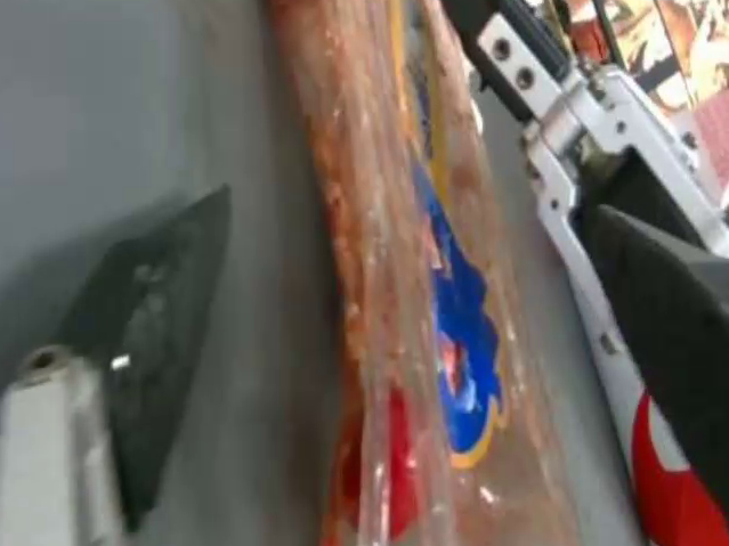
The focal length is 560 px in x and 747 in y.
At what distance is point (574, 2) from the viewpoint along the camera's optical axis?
1606 millimetres

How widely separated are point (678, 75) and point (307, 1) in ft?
5.033

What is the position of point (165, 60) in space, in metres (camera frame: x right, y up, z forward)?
(-0.050, 0.040, 0.137)

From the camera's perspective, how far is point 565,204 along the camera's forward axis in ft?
0.545

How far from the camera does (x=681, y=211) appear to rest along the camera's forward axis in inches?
6.07

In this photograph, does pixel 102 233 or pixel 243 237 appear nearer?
pixel 102 233

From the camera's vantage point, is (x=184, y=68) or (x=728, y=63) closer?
(x=184, y=68)

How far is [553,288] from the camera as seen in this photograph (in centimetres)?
41.1

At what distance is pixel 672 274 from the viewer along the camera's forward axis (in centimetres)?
10.2

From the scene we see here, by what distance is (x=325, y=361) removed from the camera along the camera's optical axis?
156mm

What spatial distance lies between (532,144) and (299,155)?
0.073m

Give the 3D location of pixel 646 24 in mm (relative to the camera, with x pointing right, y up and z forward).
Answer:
(714, 475, 1394)

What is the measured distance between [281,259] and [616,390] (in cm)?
36.2

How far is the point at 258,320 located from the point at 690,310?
0.093 meters

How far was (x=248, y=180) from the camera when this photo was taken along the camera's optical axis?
0.493ft

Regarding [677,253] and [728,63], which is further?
[728,63]

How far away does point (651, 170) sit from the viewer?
0.158 meters

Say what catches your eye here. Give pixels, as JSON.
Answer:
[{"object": "tray", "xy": [406, 277]}]
